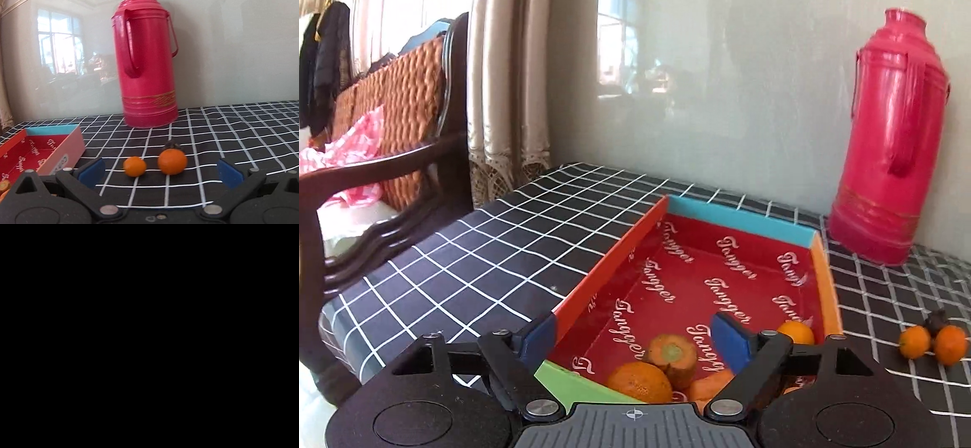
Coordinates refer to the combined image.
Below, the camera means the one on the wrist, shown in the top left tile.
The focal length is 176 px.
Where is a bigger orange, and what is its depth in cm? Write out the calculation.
Position in the image: (172, 162)
Edge pixels: (157, 161), (187, 161)
Span in pixels = 187 - 157 = 30 px
Real span ≈ 4.2 cm
Distance from the camera = focal length · real span / span in pixels = 176 · 4.2 / 30 = 24.6 cm
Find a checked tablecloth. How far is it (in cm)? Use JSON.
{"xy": [260, 137], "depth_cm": 30.9}
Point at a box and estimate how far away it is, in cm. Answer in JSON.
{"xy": [31, 153], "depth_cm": 31.4}
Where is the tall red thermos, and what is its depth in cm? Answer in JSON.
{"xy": [146, 61], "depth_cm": 36.7}
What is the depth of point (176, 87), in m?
0.525
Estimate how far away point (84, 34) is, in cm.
48.3
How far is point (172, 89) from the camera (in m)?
0.427
